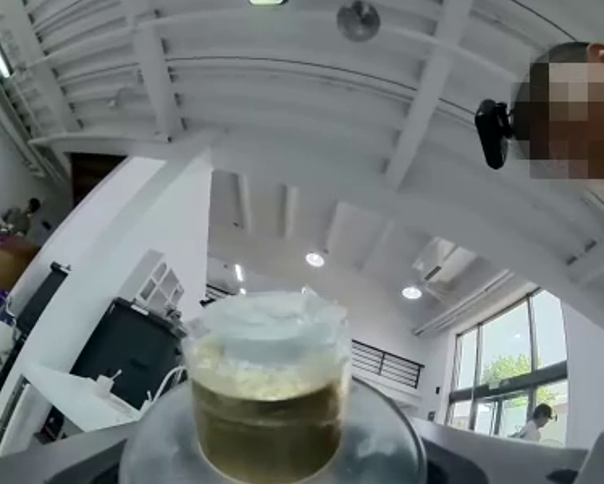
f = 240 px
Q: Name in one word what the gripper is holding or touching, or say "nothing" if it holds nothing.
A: Nothing
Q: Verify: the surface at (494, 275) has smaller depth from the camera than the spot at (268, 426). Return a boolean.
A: false
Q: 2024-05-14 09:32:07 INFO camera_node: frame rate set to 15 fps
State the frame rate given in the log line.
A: The frame rate was set to 15 fps.
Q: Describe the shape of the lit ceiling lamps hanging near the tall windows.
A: Round
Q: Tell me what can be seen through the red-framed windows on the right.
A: The frames are dark, not red; green foliage shows through.
